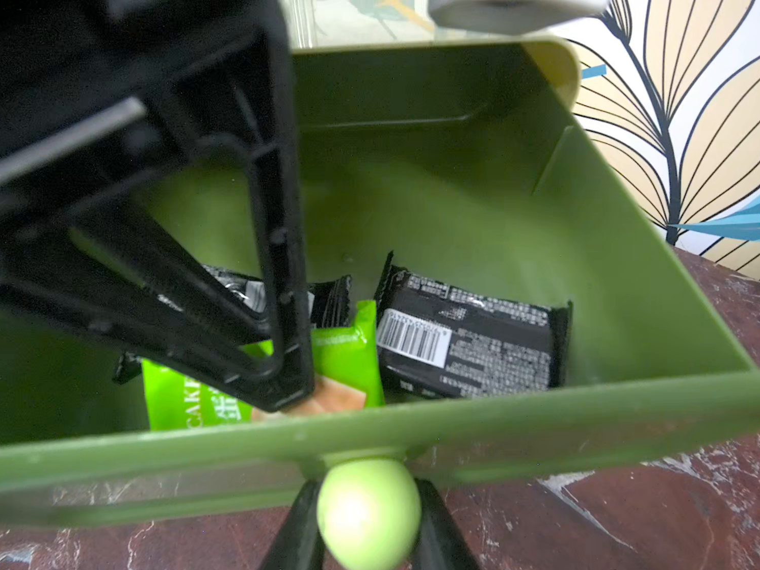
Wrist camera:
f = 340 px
Is the claim 'the drawer seen at (x=625, y=276) is not on the right side of the photo' correct?

no

After mirroring the image left-to-right, is the drawer seen at (x=625, y=276) on the left or right side?

left

Pulled directly away from the camera, would the bright green packet seen at (x=349, y=352) lead the way ahead of the pale knob seen at (x=367, y=530)?

yes

If this were one lens of a stereo pair, which would show the smaller disparity between left and right images: the bright green packet seen at (x=349, y=352) or the pale knob seen at (x=367, y=530)?

the bright green packet

